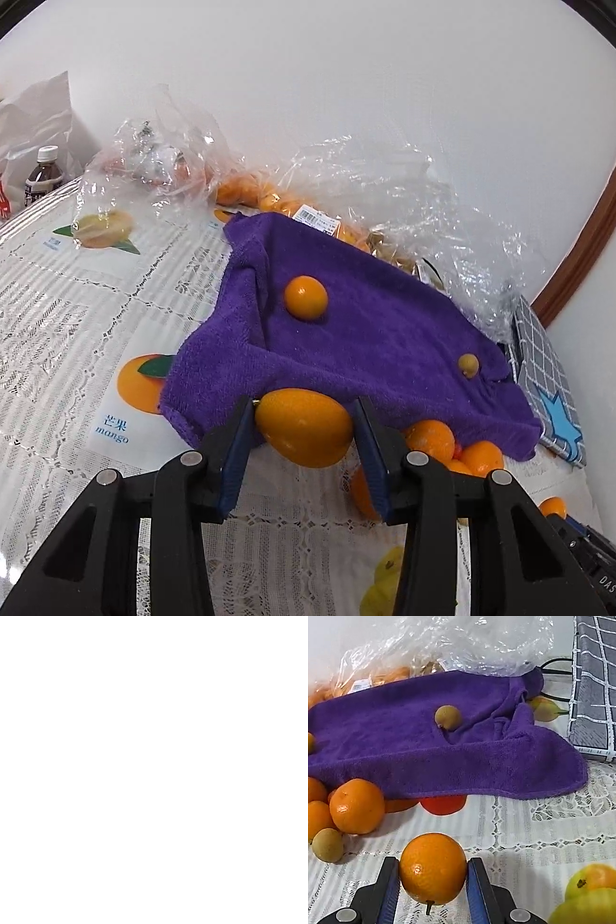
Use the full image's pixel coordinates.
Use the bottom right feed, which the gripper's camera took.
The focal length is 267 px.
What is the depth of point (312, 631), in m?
0.486
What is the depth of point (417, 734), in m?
0.288
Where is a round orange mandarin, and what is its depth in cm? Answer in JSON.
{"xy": [433, 868], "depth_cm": 10.9}
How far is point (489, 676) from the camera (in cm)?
30.0
